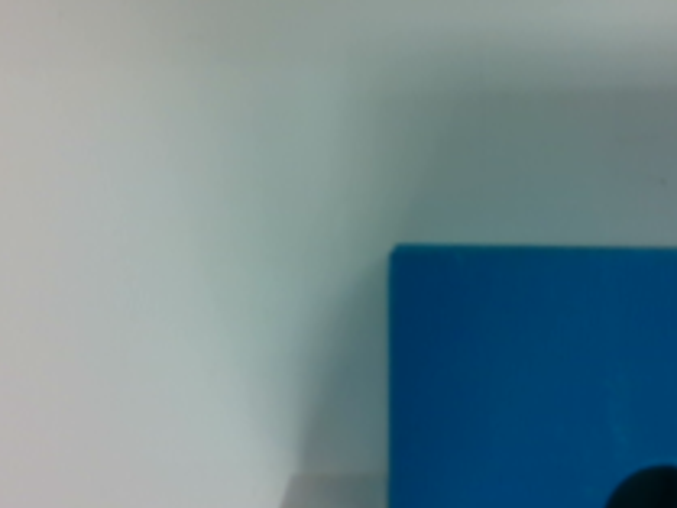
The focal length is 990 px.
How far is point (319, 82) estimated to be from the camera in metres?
0.15

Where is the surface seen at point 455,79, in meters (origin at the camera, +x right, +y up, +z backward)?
(0.018, 0.026, -0.148)

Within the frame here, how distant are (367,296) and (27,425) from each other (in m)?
0.06

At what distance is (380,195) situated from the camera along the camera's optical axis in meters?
0.15

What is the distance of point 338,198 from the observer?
0.492ft

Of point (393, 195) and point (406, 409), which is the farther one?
point (393, 195)

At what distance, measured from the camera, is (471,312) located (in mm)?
120

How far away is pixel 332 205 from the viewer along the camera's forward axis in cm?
15.0

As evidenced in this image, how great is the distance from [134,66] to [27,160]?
0.83 inches

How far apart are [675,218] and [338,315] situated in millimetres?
53

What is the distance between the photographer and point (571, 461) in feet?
0.39

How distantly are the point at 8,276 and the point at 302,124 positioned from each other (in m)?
0.05

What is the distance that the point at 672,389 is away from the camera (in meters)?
0.12

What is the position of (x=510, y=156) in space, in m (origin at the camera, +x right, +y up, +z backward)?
(0.026, 0.015, -0.148)

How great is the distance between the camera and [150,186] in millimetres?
151

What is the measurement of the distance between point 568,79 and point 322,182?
0.04 meters

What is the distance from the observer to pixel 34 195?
5.98 inches

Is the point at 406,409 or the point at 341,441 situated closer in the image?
the point at 406,409

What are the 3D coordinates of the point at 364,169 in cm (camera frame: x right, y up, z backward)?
(0.4, 1.3, -15.0)

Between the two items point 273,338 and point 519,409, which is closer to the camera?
point 519,409

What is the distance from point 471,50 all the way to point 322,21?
0.02 m
